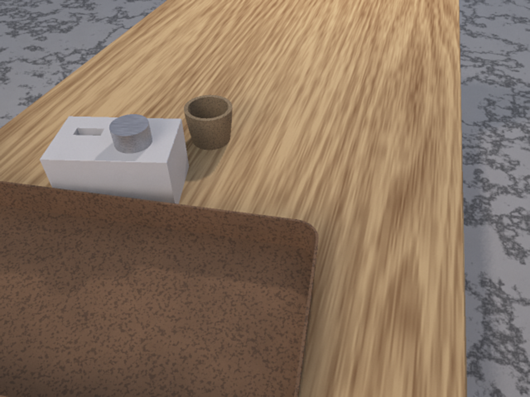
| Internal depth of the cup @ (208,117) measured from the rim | 4.3 cm |
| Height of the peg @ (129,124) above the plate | 2.2 cm |
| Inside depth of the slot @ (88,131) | 0.9 cm |
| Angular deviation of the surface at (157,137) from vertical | 90° |
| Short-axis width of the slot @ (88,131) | 1.3 cm |
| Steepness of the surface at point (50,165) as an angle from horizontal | 90° |
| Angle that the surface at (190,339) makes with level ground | 0° |
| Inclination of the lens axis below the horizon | 43° |
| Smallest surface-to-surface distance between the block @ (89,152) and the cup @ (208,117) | 3.2 cm |
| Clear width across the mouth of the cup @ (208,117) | 5.0 cm |
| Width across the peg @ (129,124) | 3.9 cm |
